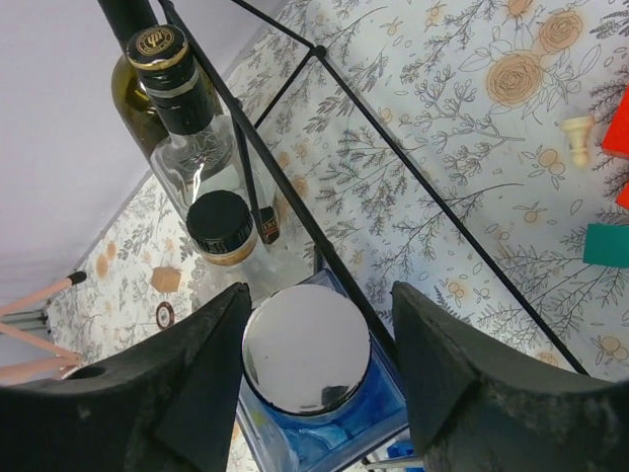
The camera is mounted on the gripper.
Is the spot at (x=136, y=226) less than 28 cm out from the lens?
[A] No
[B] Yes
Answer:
[A] No
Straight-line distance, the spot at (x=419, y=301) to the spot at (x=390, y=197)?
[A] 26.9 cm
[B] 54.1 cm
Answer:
[A] 26.9 cm
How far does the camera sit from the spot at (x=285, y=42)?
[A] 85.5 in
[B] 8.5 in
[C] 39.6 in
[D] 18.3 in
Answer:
[D] 18.3 in
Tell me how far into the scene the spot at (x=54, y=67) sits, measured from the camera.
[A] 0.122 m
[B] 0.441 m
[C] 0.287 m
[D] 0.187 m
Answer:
[B] 0.441 m
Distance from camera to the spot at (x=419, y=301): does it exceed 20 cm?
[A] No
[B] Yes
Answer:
[A] No
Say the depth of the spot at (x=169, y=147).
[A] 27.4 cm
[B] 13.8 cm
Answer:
[A] 27.4 cm
